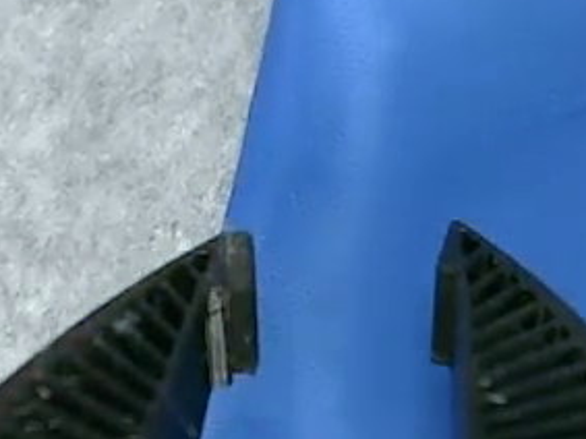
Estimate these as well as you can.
(1) What's the range from the camera to the point at (x=363, y=359)? Answer in a sentence.
Solution: The image puts the point at (x=363, y=359) at a depth of 172 mm.
(2) Give me the depth of the point at (x=533, y=100). Answer in a sentence.
Solution: The image puts the point at (x=533, y=100) at a depth of 170 mm.
(3) Which is further off, the point at (x=390, y=114) or the point at (x=516, y=425)? Answer in a sentence.
Solution: Of the point at (x=390, y=114) and the point at (x=516, y=425), the one farther from the camera is the point at (x=390, y=114).
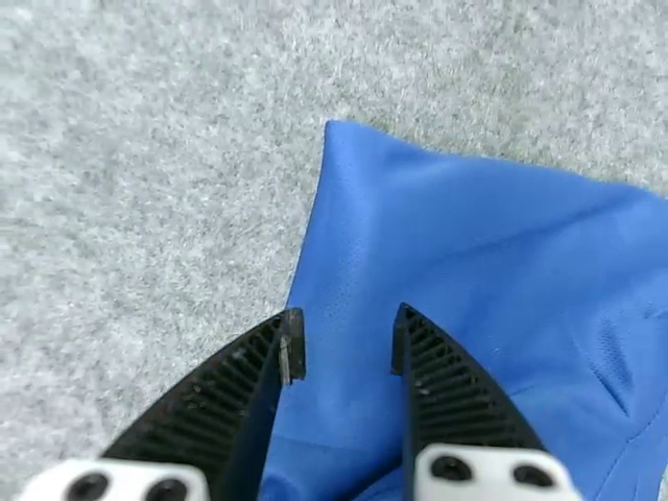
(4) What's the range from the camera to the blue shirt located at (x=470, y=262)? Answer in a sentence.
Solution: The image puts the blue shirt located at (x=470, y=262) at a depth of 170 mm.
(5) Give me the depth of the point at (x=87, y=480). Answer in a sentence.
Solution: The image puts the point at (x=87, y=480) at a depth of 71 mm.
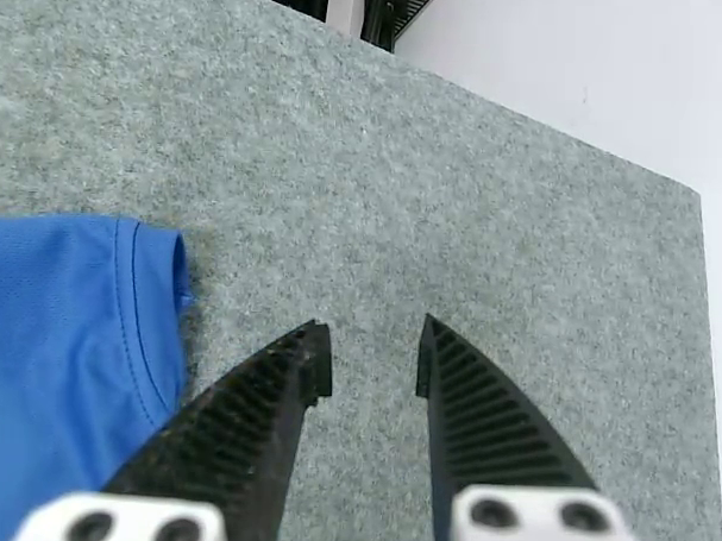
(6) What's the range from the camera to the point at (x=137, y=505)? Answer in a sentence.
Solution: The image puts the point at (x=137, y=505) at a depth of 76 mm.
(7) Give me the depth of the blue shirt located at (x=69, y=332). Answer in a sentence.
Solution: The image puts the blue shirt located at (x=69, y=332) at a depth of 227 mm.
